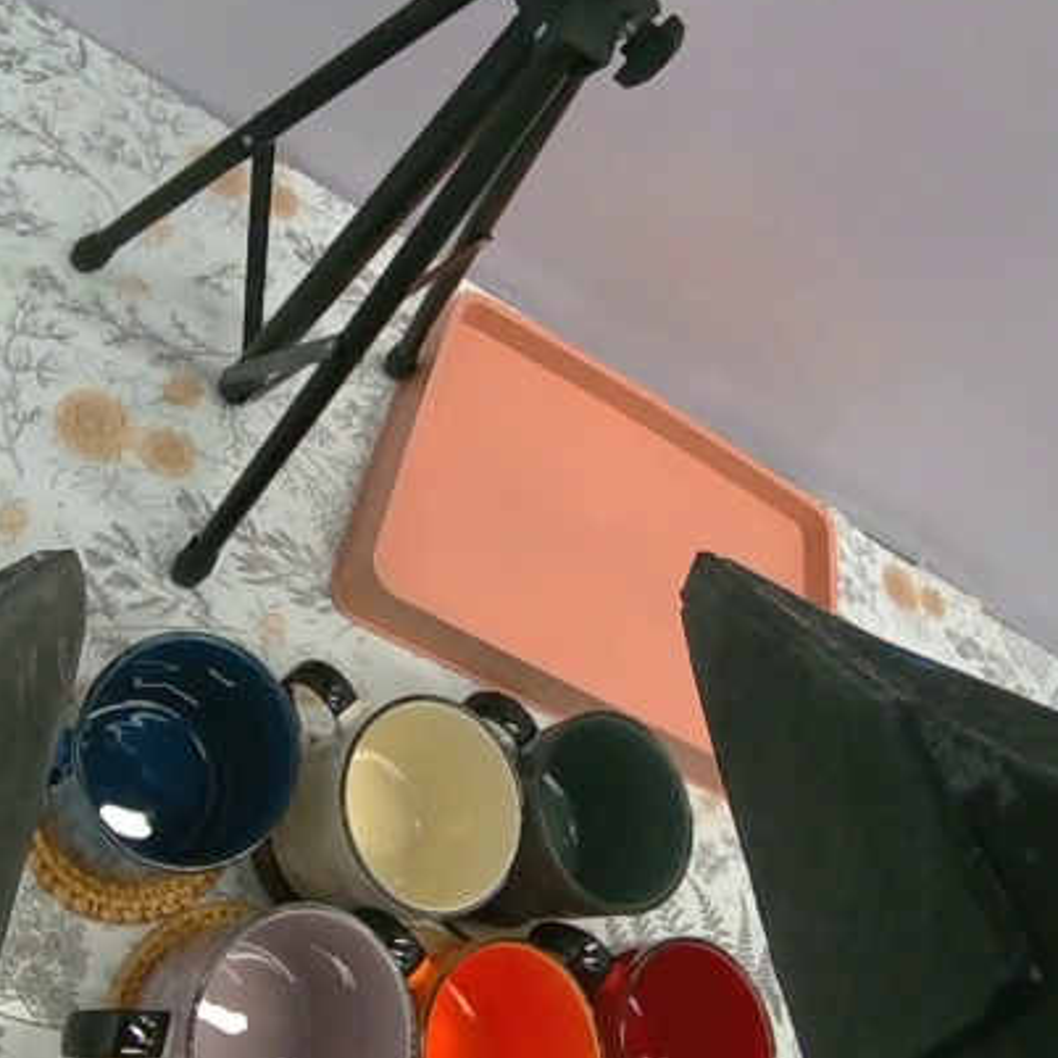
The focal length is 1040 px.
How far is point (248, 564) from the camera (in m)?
0.537
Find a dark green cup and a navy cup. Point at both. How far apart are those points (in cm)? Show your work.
Dark green cup: pixel (606, 809), depth: about 52.6 cm
Navy cup: pixel (172, 777), depth: about 45.6 cm
Difference in the image plane: about 21.0 cm
Depth difference = 52.6 - 45.6 = 7.0 cm
Distance = sqrt(difference in the image plane^2 + depth difference^2) = sqrt(21.0^2 + 7.0^2) = 22.1 cm
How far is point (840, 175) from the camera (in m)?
0.606
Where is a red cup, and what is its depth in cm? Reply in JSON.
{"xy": [675, 1006], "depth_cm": 47.8}
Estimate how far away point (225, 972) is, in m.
0.431
